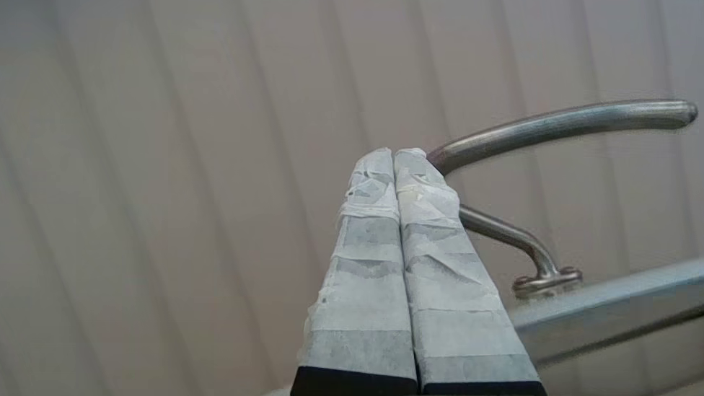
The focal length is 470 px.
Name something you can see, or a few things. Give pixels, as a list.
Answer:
- handle [562, 122]

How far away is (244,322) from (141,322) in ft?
0.297

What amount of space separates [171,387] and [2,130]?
264mm

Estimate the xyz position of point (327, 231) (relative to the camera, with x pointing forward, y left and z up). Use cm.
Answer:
(42.2, 2.2, -3.0)

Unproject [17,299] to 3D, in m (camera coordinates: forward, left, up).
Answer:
(0.402, 0.289, -0.088)

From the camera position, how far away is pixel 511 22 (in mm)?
402

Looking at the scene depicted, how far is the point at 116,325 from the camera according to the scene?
16.45 inches

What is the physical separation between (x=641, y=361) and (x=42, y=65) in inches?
24.22

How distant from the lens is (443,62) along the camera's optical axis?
0.402 meters

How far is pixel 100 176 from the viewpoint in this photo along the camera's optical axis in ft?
1.278

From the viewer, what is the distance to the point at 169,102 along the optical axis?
38.4cm

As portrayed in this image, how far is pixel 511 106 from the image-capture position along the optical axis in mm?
416

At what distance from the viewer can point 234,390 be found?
0.443 m

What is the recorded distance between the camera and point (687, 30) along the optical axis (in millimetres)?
420

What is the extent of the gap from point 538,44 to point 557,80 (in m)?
0.037
